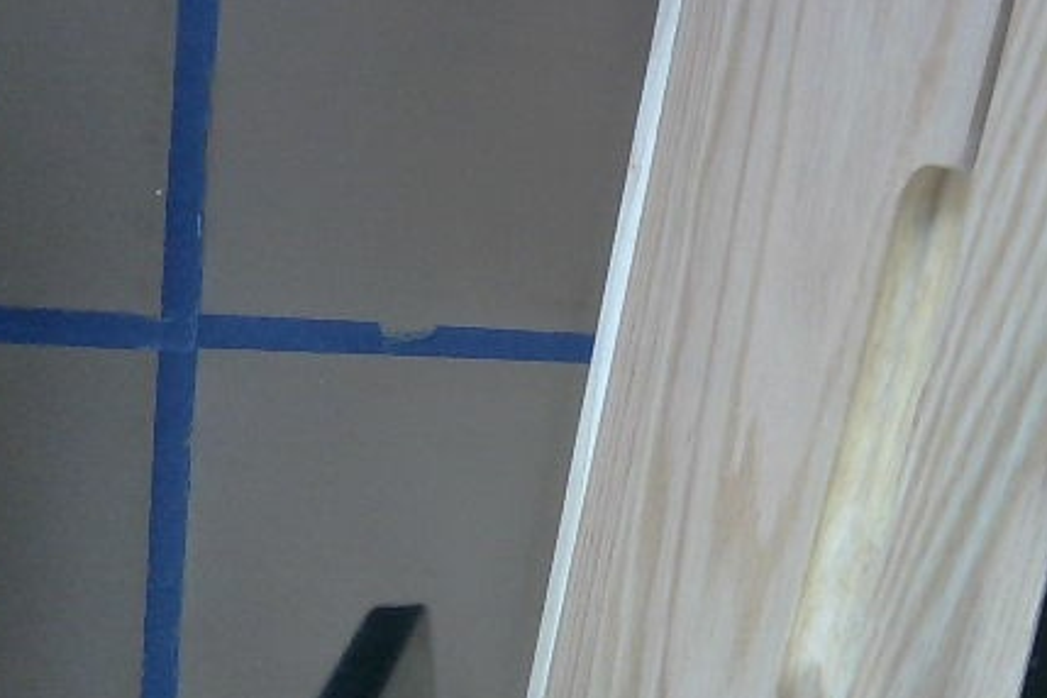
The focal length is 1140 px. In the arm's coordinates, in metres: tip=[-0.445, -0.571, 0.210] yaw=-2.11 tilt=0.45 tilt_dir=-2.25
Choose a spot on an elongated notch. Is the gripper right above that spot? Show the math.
Elongated notch: at (867, 511)
Going straight down, the gripper lands at: (442, 328)
Gap right in the image ≈ 0.049 m
Gap up in the image ≈ -0.009 m
Image right, in the arm's axes = (cos(yaw), sin(yaw)) = (cos(-2.11), sin(-2.11)) = (-0.513, -0.858)
Image up, in the arm's axes = (-sin(yaw), cos(yaw)) = (0.858, -0.513)
Move = gap right × image right + gap up × image up = 0.049 × (-0.513, -0.858) + (-0.009) × (0.858, -0.513) = (-0.033, -0.037) m
New position = tip + move = (-0.445, -0.571) + (-0.033, -0.037) = (-0.478, -0.608) m
Length of the move = √((-0.033)² + (-0.037)²) = 0.050 m
Lined up (within 0.02 m)? 0.050 ≥ 0.02, so no
